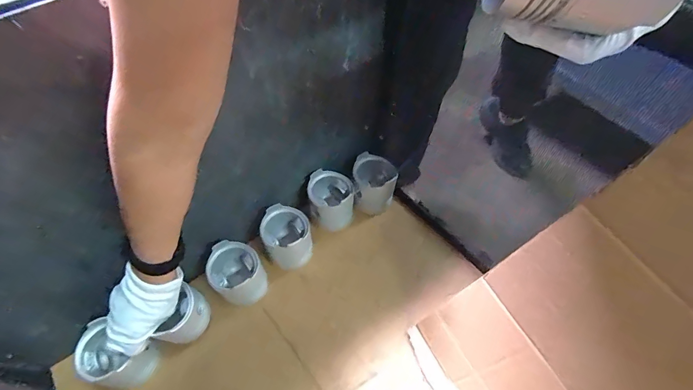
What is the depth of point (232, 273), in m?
0.551
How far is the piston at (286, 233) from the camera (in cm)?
62.3
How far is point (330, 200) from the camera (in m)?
0.630
